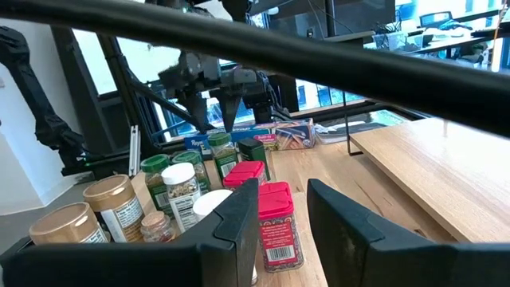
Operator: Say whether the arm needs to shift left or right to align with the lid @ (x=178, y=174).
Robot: left
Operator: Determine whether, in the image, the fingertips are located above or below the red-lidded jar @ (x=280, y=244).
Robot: Above.
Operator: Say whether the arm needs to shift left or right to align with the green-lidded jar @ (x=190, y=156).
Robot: left
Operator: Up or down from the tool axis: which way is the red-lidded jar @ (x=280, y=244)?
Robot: Down.
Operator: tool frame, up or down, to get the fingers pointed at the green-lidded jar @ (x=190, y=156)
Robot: Down.
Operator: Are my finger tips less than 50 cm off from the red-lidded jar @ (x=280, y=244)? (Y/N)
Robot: Y.
